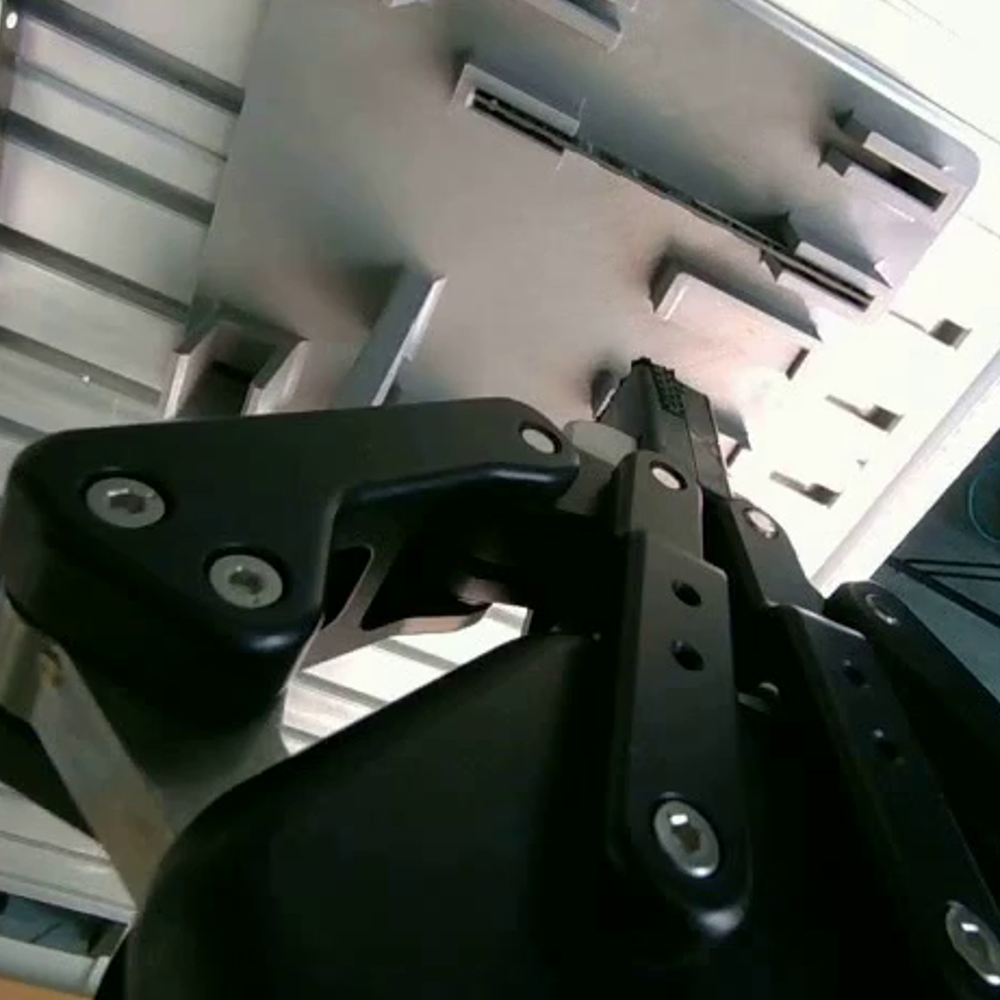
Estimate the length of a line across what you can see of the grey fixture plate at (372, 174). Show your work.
True span ≈ 23.2 cm
Edge pixels: (222, 189), (966, 189)
Span in pixels = 966 − 222 = 744 px
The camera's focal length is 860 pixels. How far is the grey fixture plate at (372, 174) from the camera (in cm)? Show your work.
Distance = focal length × true span / span in pixels = 860 × 23.2 / 744 = 26.8 cm
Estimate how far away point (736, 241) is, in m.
0.285
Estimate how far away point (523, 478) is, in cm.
11.0
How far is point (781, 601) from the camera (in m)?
0.111
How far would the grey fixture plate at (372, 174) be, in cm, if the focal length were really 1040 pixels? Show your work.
Distance = focal length × true span / span in pixels = 1040 × 23.2 / 744 = 32.4 cm
